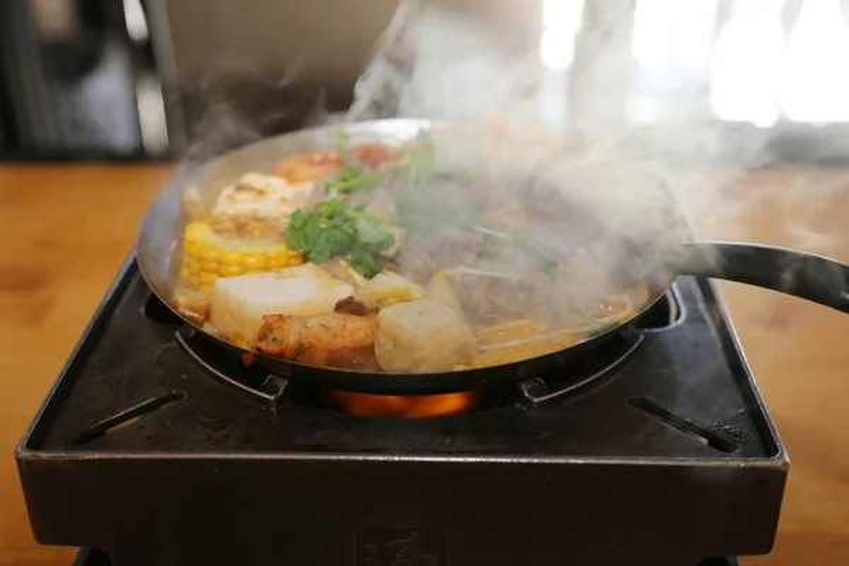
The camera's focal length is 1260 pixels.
Work out how far the corn on the cob is from the camera's viewpoint. Don't use digits.
Answer: Fifty centimetres
Work out how far the tofu slice located at (272, 299) is from the camera's viewpoint. Don't use digits.
Answer: Forty-six centimetres
Work out how far the surface at (416, 374) is from the camera's viewpoint. Don't use digits.
Answer: Forty-two centimetres
Work out how far the surface at (133, 405) is from the camera's viewpoint. Don't use digits.
Answer: Forty-four centimetres
Work out how far the surface at (817, 272) is from the camera's viewpoint. Don't use digits.
Answer: Forty-four centimetres
